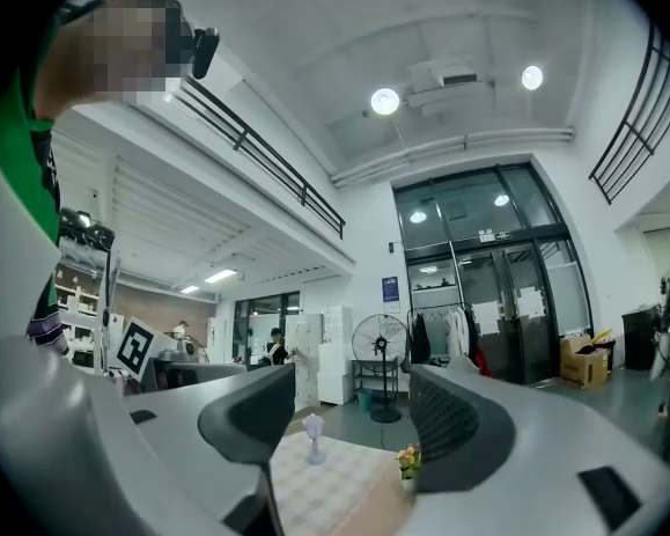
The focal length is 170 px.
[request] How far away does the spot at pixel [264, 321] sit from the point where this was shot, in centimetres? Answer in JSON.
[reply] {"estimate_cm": 488.1}
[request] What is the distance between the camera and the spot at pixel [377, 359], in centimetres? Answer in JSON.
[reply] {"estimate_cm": 271.7}
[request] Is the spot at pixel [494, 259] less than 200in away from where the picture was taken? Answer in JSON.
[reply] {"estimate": true}
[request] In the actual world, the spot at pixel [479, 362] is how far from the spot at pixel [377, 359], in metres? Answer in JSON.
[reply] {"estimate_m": 1.636}
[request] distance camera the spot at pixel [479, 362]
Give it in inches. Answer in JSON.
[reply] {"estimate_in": 71.3}
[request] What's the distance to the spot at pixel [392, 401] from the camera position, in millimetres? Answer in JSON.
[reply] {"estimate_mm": 2268}
